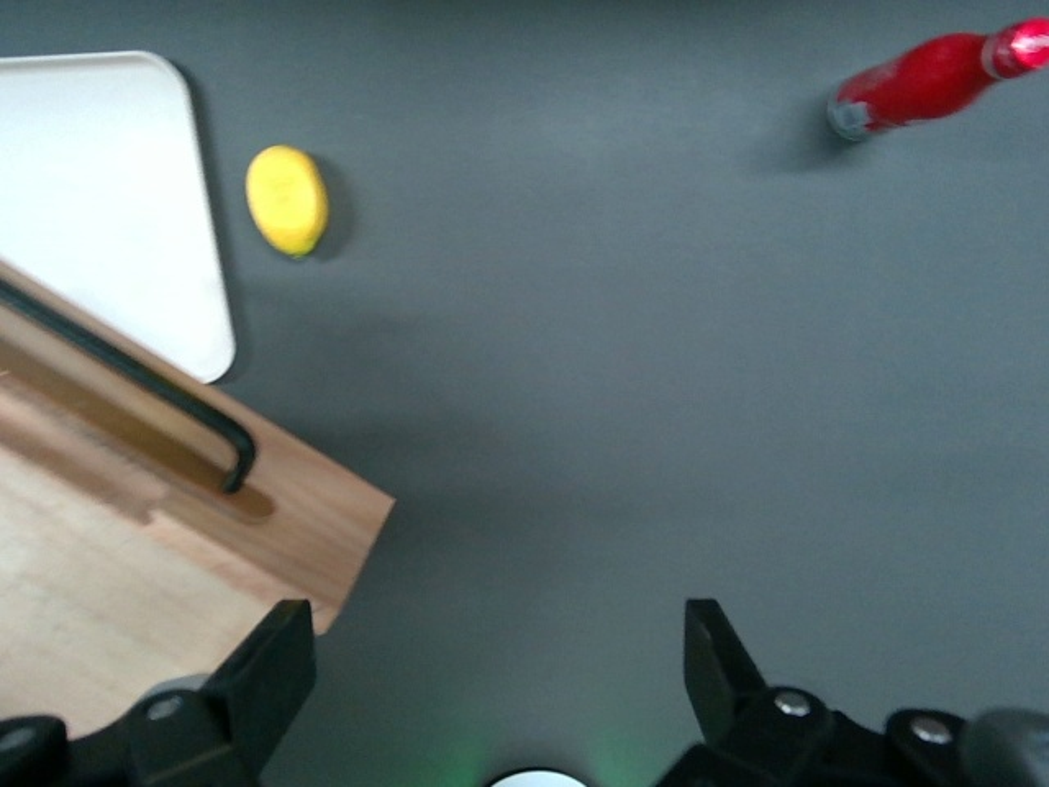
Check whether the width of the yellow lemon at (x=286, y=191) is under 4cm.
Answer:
Nope
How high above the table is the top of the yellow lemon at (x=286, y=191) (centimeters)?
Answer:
3.9cm
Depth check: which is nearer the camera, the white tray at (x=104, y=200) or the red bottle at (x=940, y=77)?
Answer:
The red bottle
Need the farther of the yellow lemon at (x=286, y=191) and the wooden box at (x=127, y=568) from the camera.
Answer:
The yellow lemon
